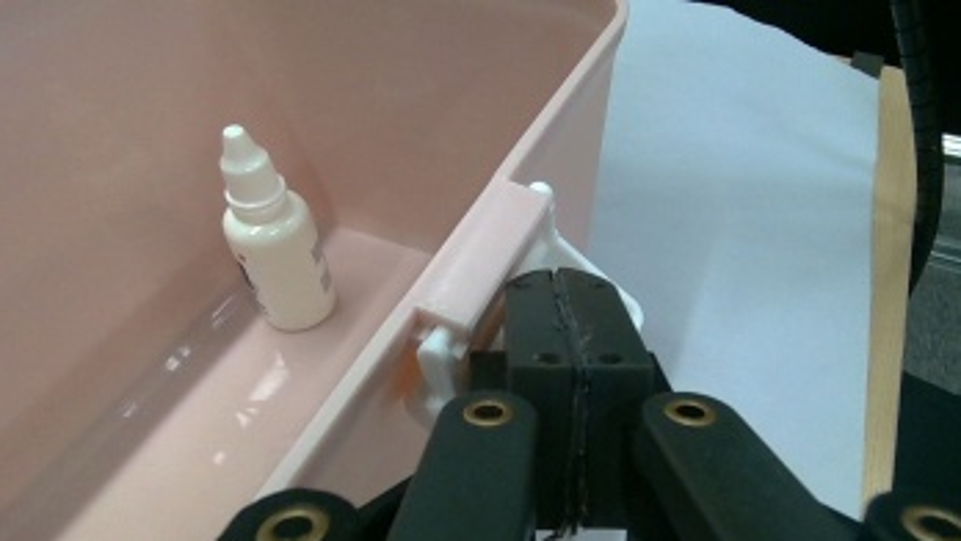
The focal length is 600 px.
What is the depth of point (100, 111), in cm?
19.1
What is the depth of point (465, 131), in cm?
21.5
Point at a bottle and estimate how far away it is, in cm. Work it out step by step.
Pixel: (269, 230)
Endpoints: (224, 137), (316, 323)
Size in pixels = √((316 − 224)² + (323 − 137)²) = 208 px
Physical size ≈ 7.9 cm
Distance from the camera = focal length × physical size ÷ size in pixels = 600 × 7.9 ÷ 208 = 22.8 cm
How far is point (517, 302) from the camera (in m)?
0.10
